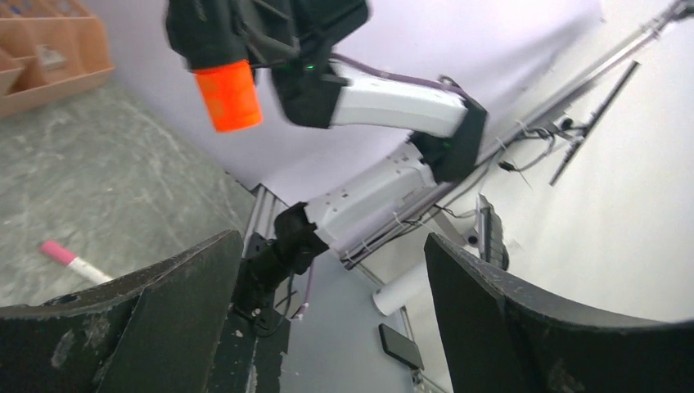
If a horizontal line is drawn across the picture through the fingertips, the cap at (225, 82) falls above it.
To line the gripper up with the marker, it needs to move 0.298 metres to the left.
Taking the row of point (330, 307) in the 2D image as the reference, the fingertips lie above it.
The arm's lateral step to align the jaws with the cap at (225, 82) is 0.053 metres to the left.
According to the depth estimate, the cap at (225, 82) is 0.171 metres from the camera.
